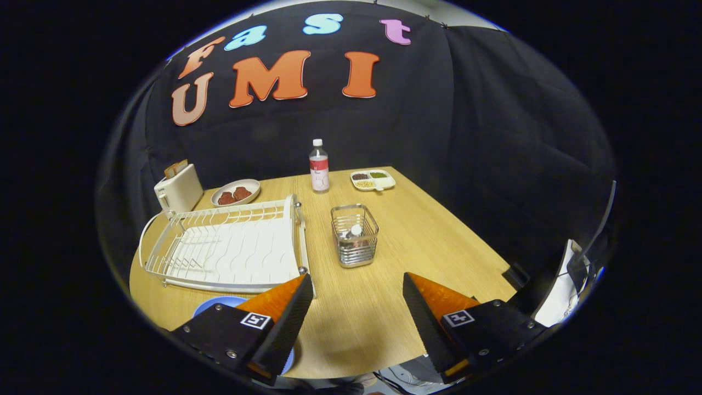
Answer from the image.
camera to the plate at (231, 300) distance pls 20.0 centimetres.
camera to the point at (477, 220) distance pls 78.1 centimetres.
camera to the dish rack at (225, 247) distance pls 31.9 centimetres.
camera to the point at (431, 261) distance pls 31.8 centimetres.
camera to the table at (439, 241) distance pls 36.9 centimetres.
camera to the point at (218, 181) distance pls 66.8 centimetres.
